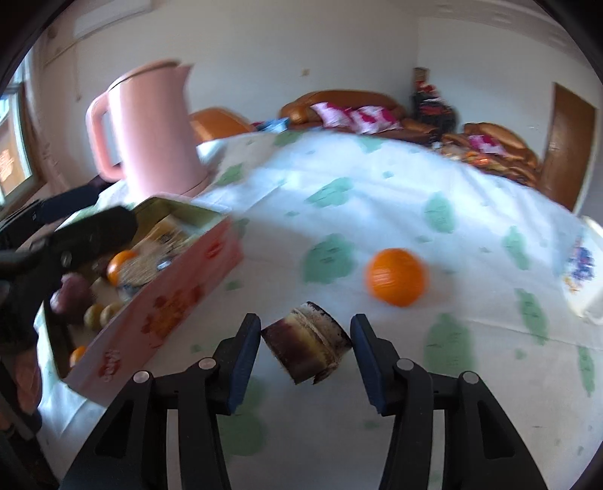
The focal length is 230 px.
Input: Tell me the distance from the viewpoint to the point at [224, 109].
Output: 3.8ft
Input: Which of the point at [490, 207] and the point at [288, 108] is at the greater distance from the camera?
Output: the point at [288, 108]
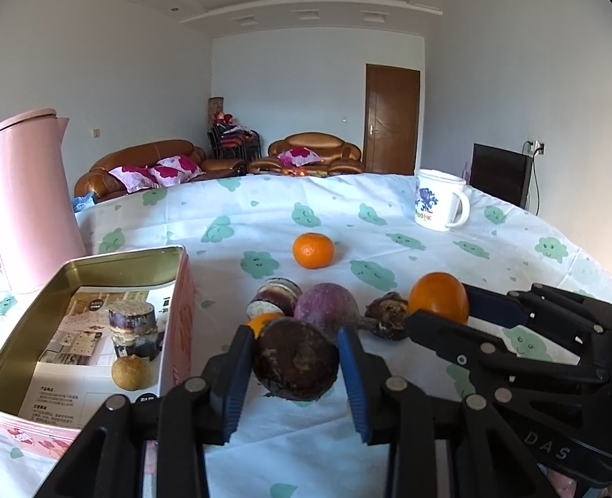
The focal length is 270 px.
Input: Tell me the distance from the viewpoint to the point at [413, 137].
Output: 13.0ft
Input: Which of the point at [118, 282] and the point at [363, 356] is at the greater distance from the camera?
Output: the point at [118, 282]
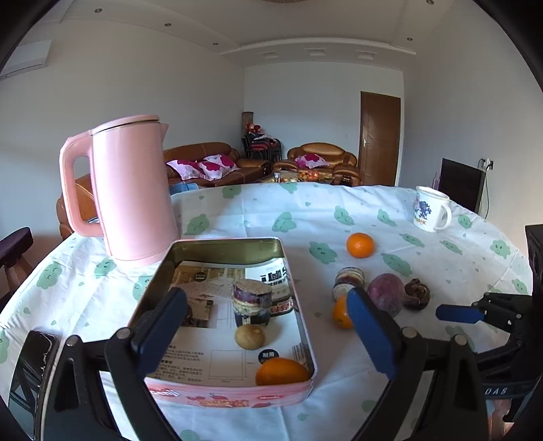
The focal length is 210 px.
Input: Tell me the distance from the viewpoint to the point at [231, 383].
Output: 0.5ft
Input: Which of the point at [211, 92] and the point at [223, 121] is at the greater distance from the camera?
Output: the point at [223, 121]
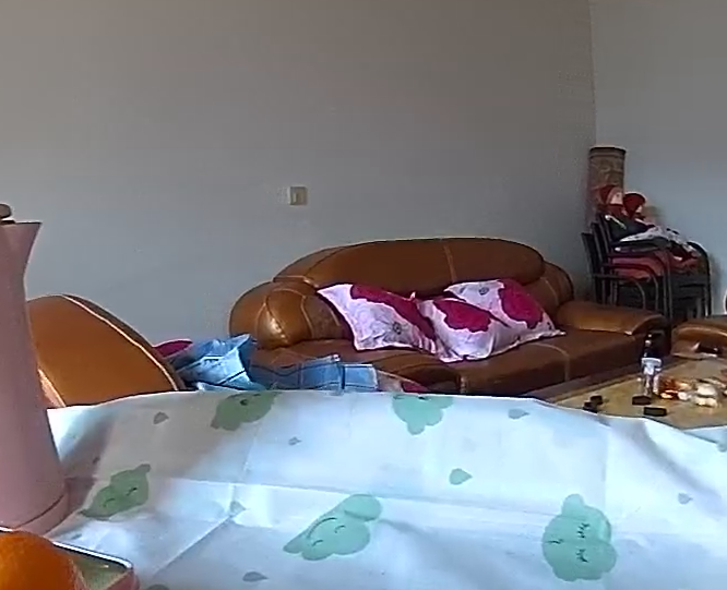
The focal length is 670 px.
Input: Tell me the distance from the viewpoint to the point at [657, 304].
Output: 12.5ft
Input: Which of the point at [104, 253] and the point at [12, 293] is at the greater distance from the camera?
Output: the point at [104, 253]
